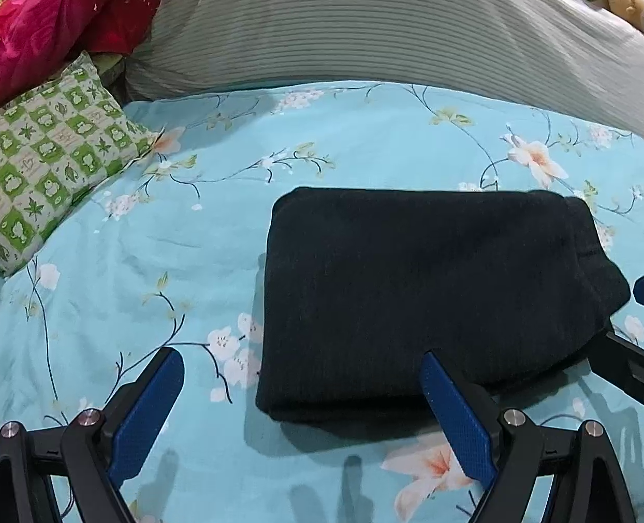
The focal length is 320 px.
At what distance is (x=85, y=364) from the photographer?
0.189 meters

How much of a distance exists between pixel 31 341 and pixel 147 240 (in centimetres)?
15.8

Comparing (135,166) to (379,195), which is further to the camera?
(135,166)

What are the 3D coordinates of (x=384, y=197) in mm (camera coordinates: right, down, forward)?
(43, -44, 213)

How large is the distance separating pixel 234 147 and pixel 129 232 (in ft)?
0.615

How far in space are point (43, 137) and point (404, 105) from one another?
0.519m

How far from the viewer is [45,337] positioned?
0.198 metres

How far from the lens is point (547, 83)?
1.373 ft

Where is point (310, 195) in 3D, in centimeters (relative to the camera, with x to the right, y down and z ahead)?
(-0.8, -4.6, 22.3)

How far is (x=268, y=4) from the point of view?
0.401 metres

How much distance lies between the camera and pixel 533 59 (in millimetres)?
399

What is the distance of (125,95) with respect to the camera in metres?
0.542

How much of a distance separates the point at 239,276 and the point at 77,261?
0.600 ft

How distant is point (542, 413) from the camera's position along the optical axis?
16.0cm

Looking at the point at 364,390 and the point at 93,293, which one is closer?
the point at 364,390

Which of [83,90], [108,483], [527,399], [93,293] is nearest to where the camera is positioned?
[108,483]

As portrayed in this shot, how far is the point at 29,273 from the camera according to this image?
235 mm

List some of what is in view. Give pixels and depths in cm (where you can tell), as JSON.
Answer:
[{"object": "black pants", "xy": [416, 293], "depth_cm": 17.5}, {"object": "green checked pillow", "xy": [28, 174]}, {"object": "large striped grey cushion", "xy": [385, 13], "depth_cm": 39.5}, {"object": "light blue floral bedsheet", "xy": [204, 236], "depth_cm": 29.2}]
